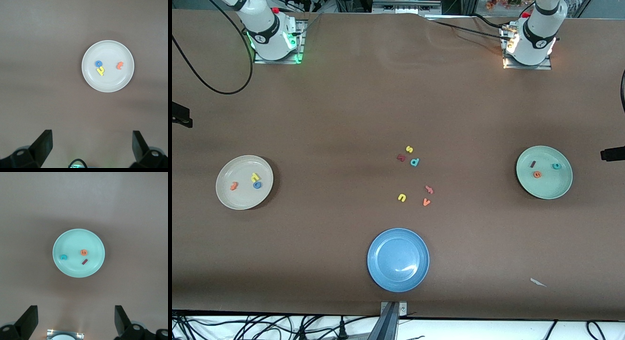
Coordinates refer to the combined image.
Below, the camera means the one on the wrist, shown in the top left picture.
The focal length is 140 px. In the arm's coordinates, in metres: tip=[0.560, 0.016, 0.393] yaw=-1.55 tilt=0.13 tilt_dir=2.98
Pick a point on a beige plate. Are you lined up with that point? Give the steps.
Beige plate: at (108, 83)
Going straight down, the gripper lands at: (101, 74)
Offset right in the picture ≈ 0.031 m
Offset up in the picture ≈ -0.037 m
Picture right, in the arm's axes = (cos(yaw), sin(yaw)) = (cos(-1.55), sin(-1.55)) = (0.021, -1.000)
Picture up, in the arm's axes = (-sin(yaw), cos(yaw)) = (1.000, 0.021)
Move = offset right · picture right + offset up · picture up = 0.031 · (0.021, -1.000) + (-0.037) · (1.000, 0.021) = (-0.036, -0.032) m
Target = tip + move = (0.560, 0.016) + (-0.036, -0.032) = (0.524, -0.016) m
Length of the move = √((-0.036)² + (-0.032)²) = 0.048 m
Lined up (within 0.02 m)? 0.048 ≥ 0.02, so no
